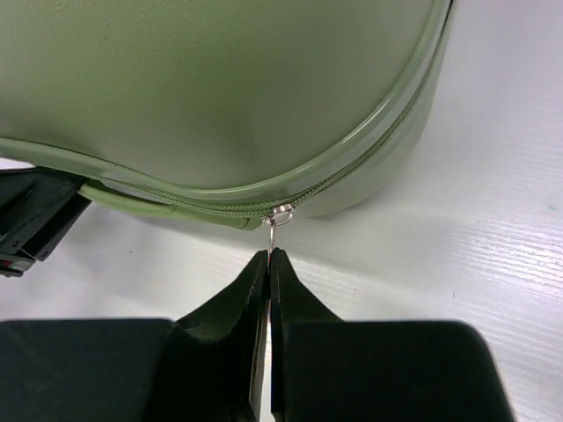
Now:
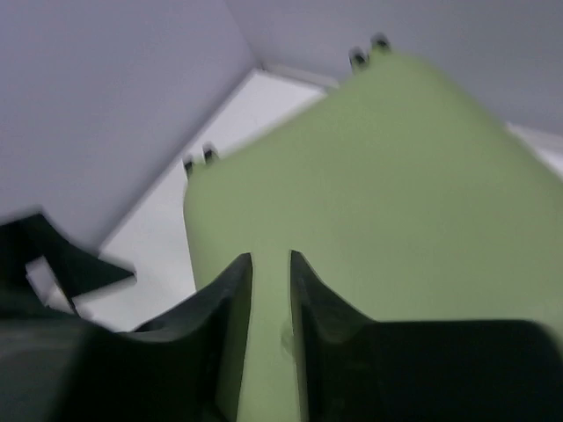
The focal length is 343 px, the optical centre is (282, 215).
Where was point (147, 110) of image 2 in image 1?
out of view
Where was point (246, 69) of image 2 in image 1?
out of view
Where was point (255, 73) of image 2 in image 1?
out of view
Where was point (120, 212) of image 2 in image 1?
out of view
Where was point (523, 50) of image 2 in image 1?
out of view
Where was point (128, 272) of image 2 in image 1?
moved
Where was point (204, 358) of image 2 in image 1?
on the gripper
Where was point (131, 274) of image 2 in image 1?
moved
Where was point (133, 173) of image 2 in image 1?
out of view
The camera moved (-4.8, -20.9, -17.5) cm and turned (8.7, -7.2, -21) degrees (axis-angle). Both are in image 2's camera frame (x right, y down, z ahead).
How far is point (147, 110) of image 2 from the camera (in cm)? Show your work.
In image 1: out of view, so can't triangulate
Depth: about 73.6 cm
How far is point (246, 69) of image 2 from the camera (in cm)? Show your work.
In image 1: out of view, so can't triangulate
Depth: about 85.1 cm
